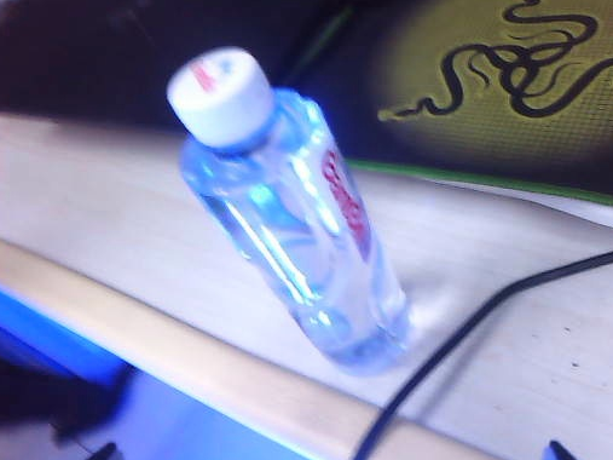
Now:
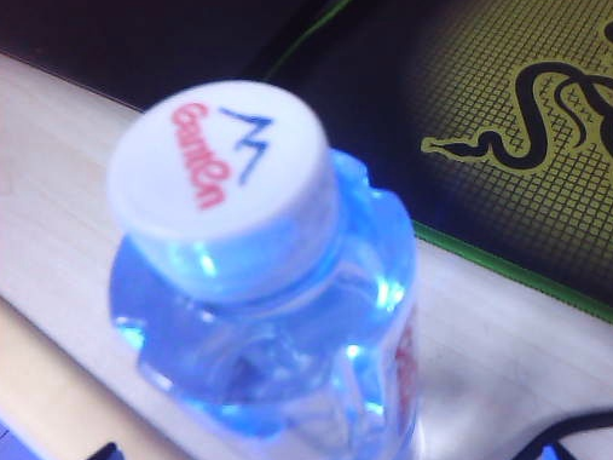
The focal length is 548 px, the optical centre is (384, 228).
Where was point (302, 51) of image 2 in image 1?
[295, 79]
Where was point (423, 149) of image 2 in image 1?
[380, 118]
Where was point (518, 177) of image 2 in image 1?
[443, 119]
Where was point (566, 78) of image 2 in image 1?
[475, 51]
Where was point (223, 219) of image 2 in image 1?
[216, 98]
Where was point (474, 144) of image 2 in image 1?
[413, 107]
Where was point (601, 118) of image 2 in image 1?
[500, 70]
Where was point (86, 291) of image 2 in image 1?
[179, 275]
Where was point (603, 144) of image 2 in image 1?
[501, 86]
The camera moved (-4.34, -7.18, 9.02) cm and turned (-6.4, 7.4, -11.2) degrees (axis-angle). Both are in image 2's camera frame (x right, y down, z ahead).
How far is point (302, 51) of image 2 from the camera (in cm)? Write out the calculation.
Match in image 1: (295, 79)
Lens distortion: small
With the camera's turn undone = (295, 79) rotated by (6.4, -7.4, 11.2) degrees = (255, -17)
Shift in y = -17 - 51 = -68 px
Pixels from centre = -17 - 228 = -245 px
Depth = (focal length * move down - pixels from centre * move ahead) / shift = (548 * (-7.18) - (-245) * 9.02) / (-68) = (-3934.64 - (-2209.9)) / (-68) = -1724.74 / (-68) = 25.4 cm
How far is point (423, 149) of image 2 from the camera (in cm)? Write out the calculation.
Match in image 1: (380, 118)
Lens distortion: small
With the camera's turn undone = (380, 118) rotated by (6.4, -7.4, 11.2) degrees = (336, 46)
Shift in y = 46 - 149 = -103 px
Pixels from centre = 46 - 228 = -182 px
Depth = (focal length * move down - pixels from centre * move ahead) / shift = (548 * (-7.18) - (-182) * 9.02) / (-103) = (-3934.64 - (-1641.64)) / (-103) = -2293 / (-103) = 22.3 cm
